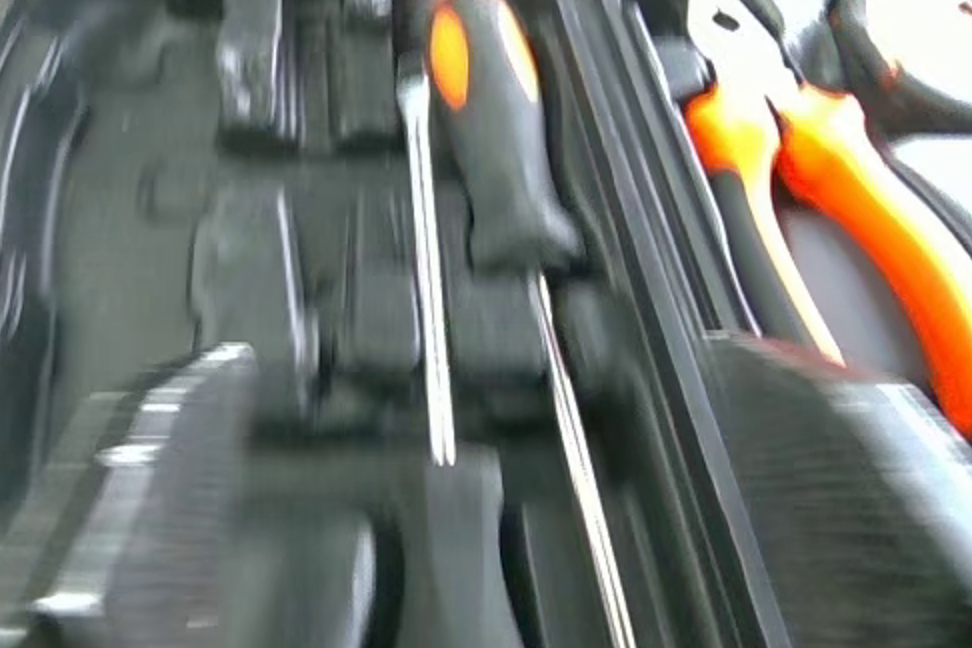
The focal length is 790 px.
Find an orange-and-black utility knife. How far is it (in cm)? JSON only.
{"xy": [763, 125], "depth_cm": 17.5}
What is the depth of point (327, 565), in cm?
12.3
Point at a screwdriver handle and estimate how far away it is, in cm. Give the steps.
Position in the image: (479, 51)
Edges: (450, 136), (543, 115)
Apparent size = √((543 - 450)² + (136 - 115)²) = 95 px
Physical size ≈ 2.1 cm
Depth = focal length × physical size / apparent size = 790 × 2.1 / 95 = 17.5 cm
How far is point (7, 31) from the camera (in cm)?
17.6
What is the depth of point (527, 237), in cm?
15.7
